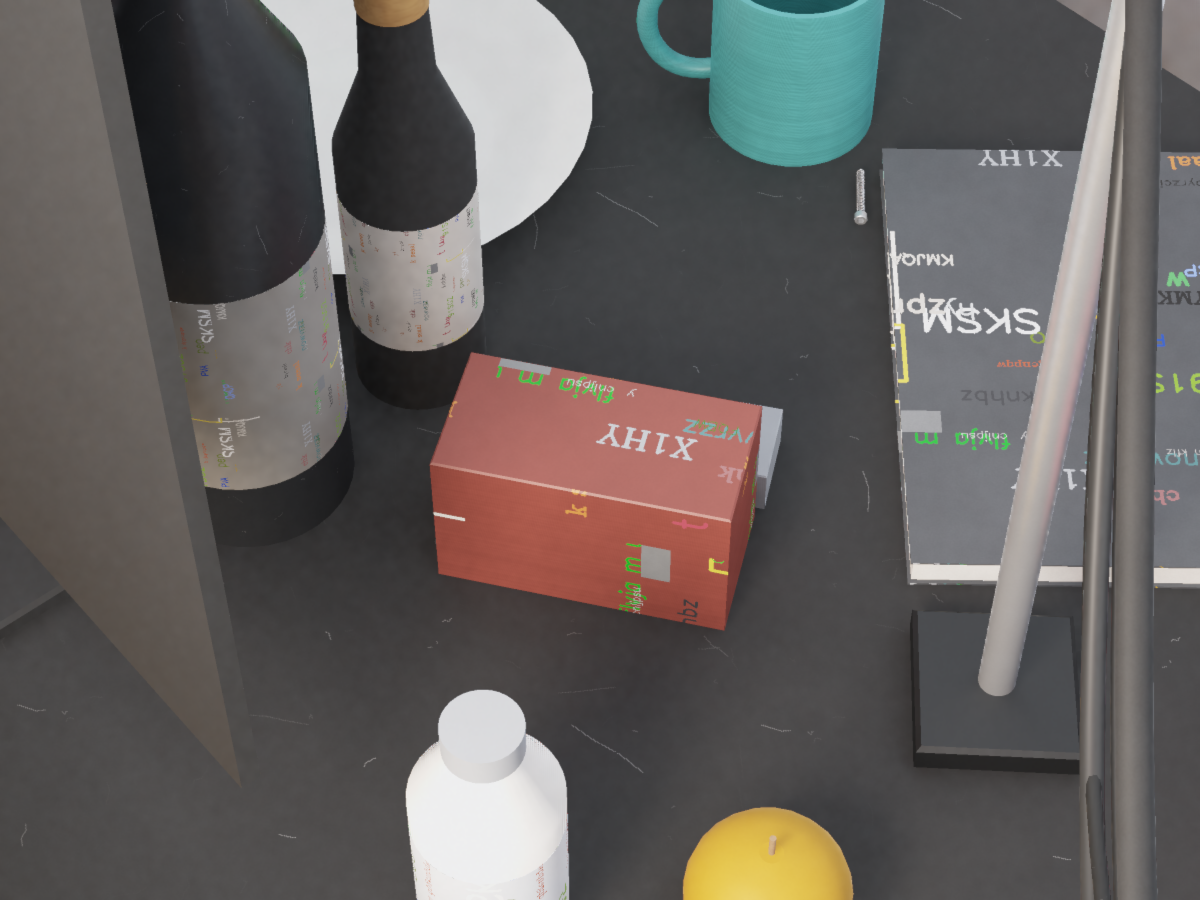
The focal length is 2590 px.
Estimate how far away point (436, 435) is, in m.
1.157
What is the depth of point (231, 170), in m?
0.947
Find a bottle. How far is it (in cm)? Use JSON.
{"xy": [487, 808], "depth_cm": 89.8}
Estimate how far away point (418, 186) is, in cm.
105.9
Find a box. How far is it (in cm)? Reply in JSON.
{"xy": [596, 489], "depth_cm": 104.1}
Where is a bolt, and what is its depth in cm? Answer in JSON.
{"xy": [860, 212], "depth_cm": 123.6}
